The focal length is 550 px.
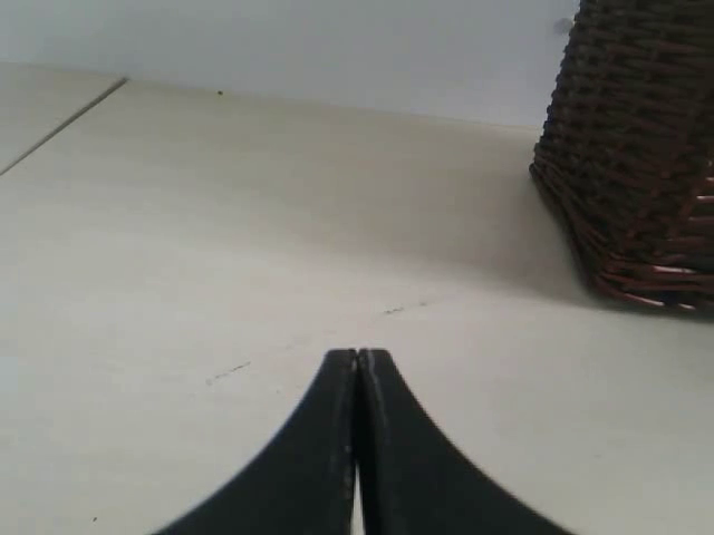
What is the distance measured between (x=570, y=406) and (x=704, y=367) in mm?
104

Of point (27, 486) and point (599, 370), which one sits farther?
point (599, 370)

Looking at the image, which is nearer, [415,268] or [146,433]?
[146,433]

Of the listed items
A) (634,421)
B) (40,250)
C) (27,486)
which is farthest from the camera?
(40,250)

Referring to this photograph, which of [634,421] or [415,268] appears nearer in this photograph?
[634,421]

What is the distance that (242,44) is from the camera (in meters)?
0.643

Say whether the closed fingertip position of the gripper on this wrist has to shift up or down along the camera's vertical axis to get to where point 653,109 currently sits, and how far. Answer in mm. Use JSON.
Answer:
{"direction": "up", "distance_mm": 115}

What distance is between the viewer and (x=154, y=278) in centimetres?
38.6

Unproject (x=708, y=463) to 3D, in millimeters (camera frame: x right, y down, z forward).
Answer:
(188, 117, 294)

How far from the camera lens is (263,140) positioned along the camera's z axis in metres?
0.577

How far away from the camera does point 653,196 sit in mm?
345

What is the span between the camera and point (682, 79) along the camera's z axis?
32.2 centimetres

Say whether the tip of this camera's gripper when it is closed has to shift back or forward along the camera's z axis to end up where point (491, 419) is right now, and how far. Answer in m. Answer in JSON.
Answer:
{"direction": "forward", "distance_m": 0.187}

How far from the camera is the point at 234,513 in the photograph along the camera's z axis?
62mm

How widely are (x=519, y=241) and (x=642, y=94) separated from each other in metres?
0.145

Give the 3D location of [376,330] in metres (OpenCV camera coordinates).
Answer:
(0.014, 0.057, 0.358)

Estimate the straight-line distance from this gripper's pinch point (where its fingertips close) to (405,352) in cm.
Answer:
23.0

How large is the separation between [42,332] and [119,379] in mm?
66

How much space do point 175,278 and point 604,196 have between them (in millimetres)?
311

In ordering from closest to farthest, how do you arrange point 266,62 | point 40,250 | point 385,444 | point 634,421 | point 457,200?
point 385,444
point 634,421
point 40,250
point 457,200
point 266,62

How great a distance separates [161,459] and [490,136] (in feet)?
1.598

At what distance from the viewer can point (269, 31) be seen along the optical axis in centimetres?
63.1

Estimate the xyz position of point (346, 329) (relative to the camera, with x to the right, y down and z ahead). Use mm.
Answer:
(-6, 56, 357)

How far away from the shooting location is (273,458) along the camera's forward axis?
7.5cm

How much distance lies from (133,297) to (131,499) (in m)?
0.146

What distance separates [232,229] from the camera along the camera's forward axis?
1.447 feet

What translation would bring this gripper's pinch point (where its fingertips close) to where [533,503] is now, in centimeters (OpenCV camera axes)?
(8.5, 9.4, 14.9)
